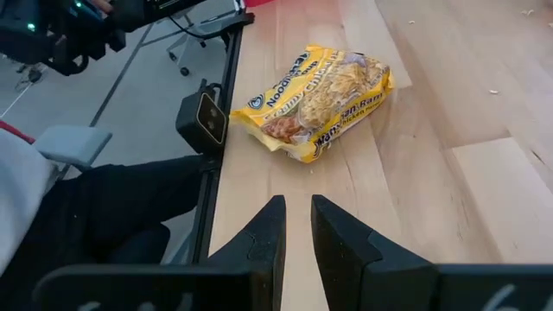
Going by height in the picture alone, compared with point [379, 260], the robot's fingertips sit higher.
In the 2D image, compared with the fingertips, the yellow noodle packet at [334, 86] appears higher.
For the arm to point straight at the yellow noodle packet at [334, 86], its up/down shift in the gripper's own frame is 3 cm up.
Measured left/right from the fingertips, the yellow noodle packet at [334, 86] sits 4 cm right.
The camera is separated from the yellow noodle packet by 24 cm.
